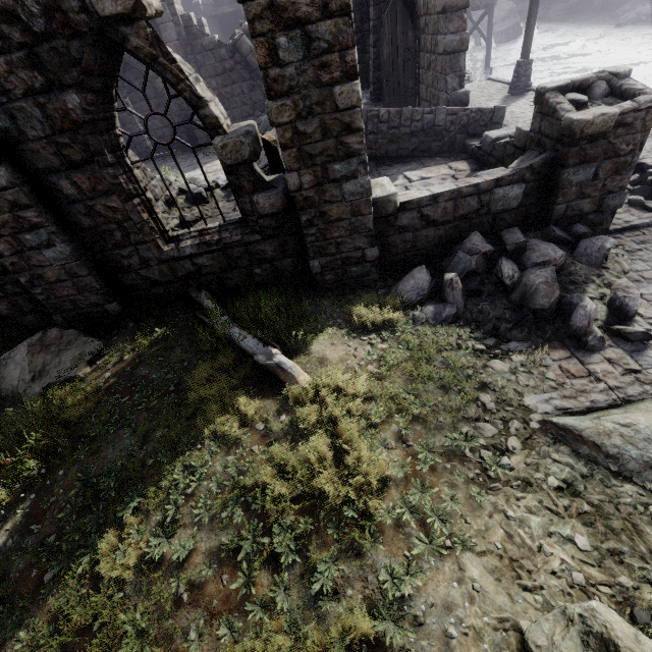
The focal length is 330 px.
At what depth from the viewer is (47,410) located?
5.35 m

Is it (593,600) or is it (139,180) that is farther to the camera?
(139,180)

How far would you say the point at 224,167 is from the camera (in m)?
5.40

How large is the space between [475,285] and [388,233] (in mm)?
1929

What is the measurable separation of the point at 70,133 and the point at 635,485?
863cm

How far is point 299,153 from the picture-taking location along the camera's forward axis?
5102 millimetres

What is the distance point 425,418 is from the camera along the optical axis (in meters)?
4.28

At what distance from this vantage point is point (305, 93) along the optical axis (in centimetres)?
459

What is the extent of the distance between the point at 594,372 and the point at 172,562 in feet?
19.3

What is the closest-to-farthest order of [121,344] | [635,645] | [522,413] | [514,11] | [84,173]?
[635,645] → [522,413] → [84,173] → [121,344] → [514,11]

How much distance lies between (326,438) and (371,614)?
65.1 inches

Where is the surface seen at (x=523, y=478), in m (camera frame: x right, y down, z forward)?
(2.21, 1.71, 3.65)

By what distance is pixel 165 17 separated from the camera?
45.6 ft

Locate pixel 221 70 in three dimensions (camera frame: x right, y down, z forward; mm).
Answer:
(-5007, -12238, 15633)

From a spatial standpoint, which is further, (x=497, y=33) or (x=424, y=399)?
(x=497, y=33)

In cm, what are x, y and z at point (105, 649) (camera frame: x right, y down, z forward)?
(-203, 298, 301)

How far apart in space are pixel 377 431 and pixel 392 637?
1.90 m

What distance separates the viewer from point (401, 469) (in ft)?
12.4

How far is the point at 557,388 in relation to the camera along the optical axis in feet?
14.8

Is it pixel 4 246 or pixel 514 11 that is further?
pixel 514 11

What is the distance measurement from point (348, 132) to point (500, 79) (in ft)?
62.8

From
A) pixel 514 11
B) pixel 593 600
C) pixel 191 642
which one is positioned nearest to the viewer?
pixel 593 600

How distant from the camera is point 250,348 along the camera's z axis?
5332mm
